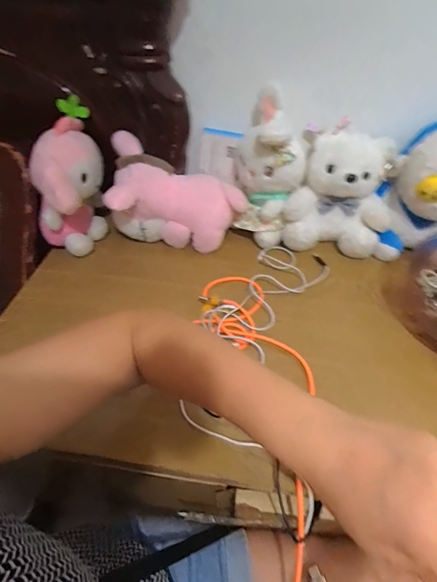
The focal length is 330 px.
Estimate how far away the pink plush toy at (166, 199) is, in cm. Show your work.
Endpoints: (110, 139), (246, 209)
True size ≈ 28.3 cm
Size in pixels = √((246 − 110)² + (209 − 139)²) = 153 px
Depth = focal length × true size ÷ size in pixels = 330 × 28.3 ÷ 153 = 61.0 cm
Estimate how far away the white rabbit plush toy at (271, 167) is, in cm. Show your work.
Endpoints: (272, 86), (261, 248)
True size ≈ 28.6 cm
Size in pixels = √((272 − 261)² + (248 − 86)²) = 162 px
Depth = focal length × true size ÷ size in pixels = 330 × 28.6 ÷ 162 = 58.3 cm
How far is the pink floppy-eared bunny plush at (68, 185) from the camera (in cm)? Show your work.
Endpoints: (68, 96), (80, 256)
True size ≈ 28.5 cm
Size in pixels = √((80 − 68)² + (256 − 96)²) = 160 px
Depth = focal length × true size ÷ size in pixels = 330 × 28.5 ÷ 160 = 58.8 cm
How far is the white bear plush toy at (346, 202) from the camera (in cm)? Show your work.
Endpoints: (346, 130), (346, 256)
True size ≈ 22.1 cm
Size in pixels = 256 − 130 = 126 px
Depth = focal length × true size ÷ size in pixels = 330 × 22.1 ÷ 126 = 57.9 cm
